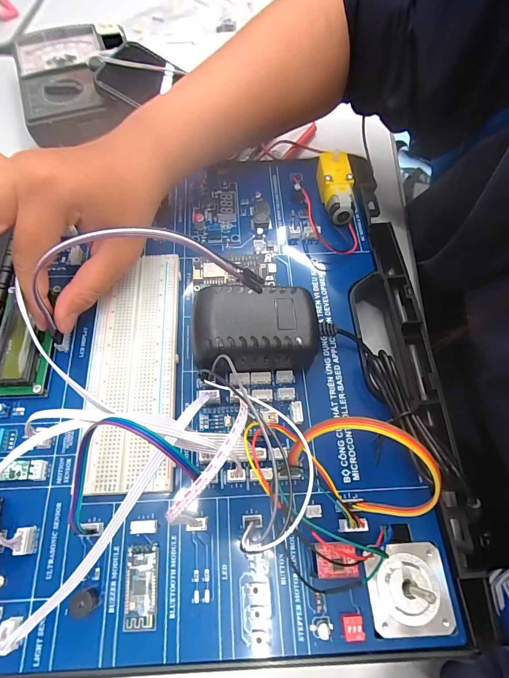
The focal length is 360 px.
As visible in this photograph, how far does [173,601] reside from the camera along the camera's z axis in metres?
0.173

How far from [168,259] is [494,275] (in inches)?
8.54

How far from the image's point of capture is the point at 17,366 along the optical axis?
214 mm

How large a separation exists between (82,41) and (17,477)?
46.4cm

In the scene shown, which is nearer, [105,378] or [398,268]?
[105,378]

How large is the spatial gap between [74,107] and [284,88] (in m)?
0.224

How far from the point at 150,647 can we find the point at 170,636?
0.035 feet

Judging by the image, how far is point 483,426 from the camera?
0.263 m

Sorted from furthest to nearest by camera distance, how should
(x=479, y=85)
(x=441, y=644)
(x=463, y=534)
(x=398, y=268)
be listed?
(x=398, y=268) → (x=479, y=85) → (x=463, y=534) → (x=441, y=644)

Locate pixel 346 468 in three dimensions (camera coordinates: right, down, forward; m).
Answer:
(0.055, 0.078, 0.210)

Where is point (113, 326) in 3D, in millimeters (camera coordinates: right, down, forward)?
(-95, -7, 234)

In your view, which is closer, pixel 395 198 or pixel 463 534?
pixel 463 534

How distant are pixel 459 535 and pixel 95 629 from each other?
0.198m

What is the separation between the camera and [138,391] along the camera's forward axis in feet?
0.703

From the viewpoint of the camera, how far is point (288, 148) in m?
0.375

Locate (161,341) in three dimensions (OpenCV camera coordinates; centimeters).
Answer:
(-6.2, 0.3, 23.2)

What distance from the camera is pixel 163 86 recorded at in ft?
1.221

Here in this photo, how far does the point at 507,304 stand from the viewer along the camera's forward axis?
0.229 metres

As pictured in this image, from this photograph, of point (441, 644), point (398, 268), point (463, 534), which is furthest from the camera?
point (398, 268)

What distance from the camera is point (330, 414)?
22.6 cm

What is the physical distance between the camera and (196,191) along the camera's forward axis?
30.1 cm

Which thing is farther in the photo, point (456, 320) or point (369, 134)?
point (369, 134)

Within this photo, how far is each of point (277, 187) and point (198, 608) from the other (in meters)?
0.304
